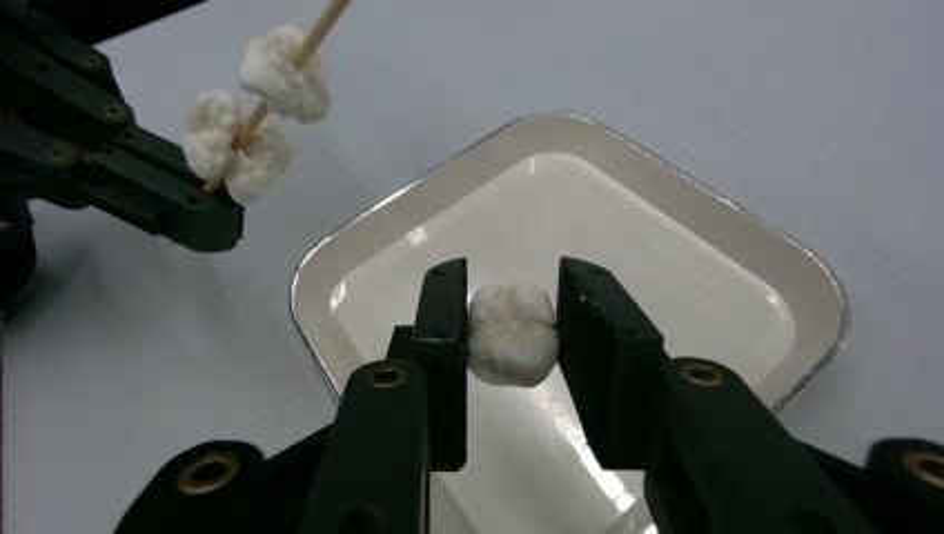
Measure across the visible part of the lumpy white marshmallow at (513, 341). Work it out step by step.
Physical span ≈ 1.9 cm
Opposite edges: (512, 383), (515, 283)
Apparent span = √((515 − 512)² + (383 − 283)²) = 100 px
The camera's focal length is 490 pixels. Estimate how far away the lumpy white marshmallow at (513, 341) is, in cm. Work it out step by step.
Depth = focal length × physical span / apparent span = 490 × 1.9 / 100 = 9.3 cm
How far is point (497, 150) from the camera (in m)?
0.220
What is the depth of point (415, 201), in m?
0.209
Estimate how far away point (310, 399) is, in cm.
17.6
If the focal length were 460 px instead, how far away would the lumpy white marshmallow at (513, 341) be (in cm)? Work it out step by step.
Depth = focal length × physical span / apparent span = 460 × 1.9 / 100 = 8.7 cm
